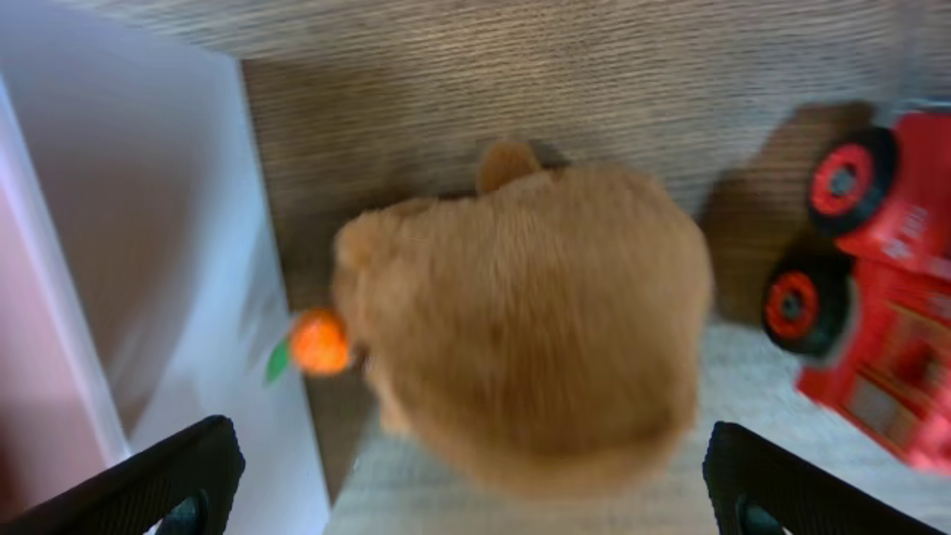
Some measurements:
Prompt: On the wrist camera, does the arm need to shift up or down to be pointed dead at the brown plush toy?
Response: Up

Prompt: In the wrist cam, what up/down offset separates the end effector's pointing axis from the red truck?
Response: 1 mm up

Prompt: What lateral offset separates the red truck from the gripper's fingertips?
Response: 115 mm right

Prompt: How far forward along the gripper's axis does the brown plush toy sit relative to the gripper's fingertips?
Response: 22 mm

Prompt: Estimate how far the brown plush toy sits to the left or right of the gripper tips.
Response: 12 mm right

